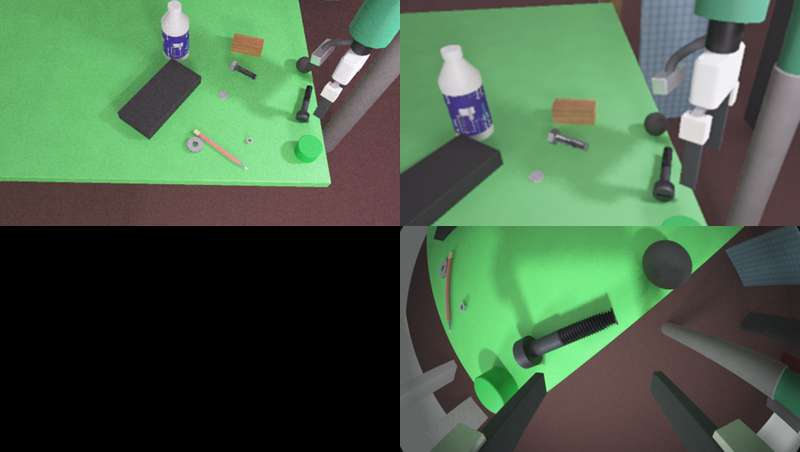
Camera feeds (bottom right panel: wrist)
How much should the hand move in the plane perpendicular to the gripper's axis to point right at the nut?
Left 19.2 centimeters, up 8.4 centimeters

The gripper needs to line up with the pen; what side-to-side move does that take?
Left 25.5 centimeters

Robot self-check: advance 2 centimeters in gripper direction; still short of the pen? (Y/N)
Y

